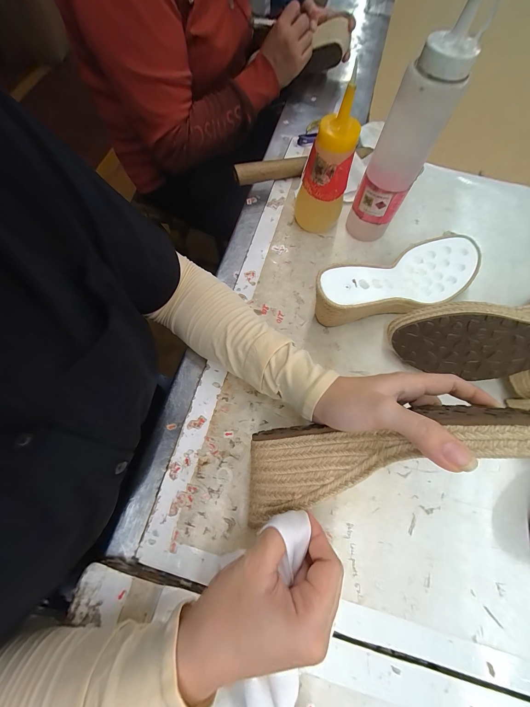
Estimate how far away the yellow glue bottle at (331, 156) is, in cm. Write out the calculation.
Endpoints: (357, 59), (313, 233)
Physical span ≈ 22.4 cm
Apparent span = √((357 − 313)² + (233 − 59)²) = 179 px
Focal length ≈ 270 px
Distance from the camera = focal length × physical span / apparent span = 270 × 22.4 / 179 = 33.8 cm
